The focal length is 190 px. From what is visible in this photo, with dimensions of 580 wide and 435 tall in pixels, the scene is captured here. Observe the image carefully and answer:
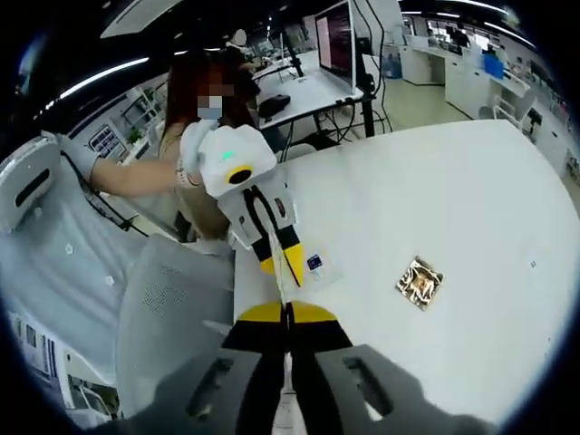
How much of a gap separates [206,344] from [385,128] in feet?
7.03

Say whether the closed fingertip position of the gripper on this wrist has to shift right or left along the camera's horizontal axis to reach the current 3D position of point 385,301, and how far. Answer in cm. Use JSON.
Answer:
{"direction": "right", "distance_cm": 12.5}

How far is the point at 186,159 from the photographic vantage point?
0.16 m

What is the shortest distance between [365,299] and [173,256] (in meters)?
0.32

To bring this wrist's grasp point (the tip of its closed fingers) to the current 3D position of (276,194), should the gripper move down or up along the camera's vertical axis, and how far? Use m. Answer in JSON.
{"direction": "up", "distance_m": 0.082}

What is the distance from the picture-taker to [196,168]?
0.555 feet

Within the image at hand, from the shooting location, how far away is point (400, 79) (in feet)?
7.89

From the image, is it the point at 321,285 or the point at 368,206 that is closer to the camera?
the point at 321,285

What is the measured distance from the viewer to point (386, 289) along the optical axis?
0.770 feet

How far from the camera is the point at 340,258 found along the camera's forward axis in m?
0.29

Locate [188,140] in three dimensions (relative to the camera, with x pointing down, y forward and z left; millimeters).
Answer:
(-75, 156, 96)

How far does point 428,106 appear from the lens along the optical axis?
1.68 metres

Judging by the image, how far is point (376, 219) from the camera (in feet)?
1.01

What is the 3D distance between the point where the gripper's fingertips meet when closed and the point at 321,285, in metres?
0.16

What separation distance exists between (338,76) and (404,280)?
0.48 metres

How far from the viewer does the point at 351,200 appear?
34.9 centimetres

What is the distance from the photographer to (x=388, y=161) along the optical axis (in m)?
0.38

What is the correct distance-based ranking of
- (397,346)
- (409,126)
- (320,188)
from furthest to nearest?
(409,126), (320,188), (397,346)

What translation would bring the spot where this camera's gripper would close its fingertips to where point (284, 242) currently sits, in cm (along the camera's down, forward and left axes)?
(-2.8, 8.2, 1.6)

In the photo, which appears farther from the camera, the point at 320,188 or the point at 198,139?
the point at 320,188

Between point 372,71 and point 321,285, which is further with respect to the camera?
point 372,71

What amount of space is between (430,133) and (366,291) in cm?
46.4

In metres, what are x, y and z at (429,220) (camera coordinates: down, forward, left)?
(0.005, 0.266, -0.244)

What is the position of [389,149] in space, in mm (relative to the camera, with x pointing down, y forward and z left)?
(-168, 399, -246)

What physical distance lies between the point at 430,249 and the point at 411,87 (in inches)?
135.68

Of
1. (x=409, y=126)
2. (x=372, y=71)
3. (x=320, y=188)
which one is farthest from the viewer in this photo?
(x=409, y=126)

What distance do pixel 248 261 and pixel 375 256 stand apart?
223 mm
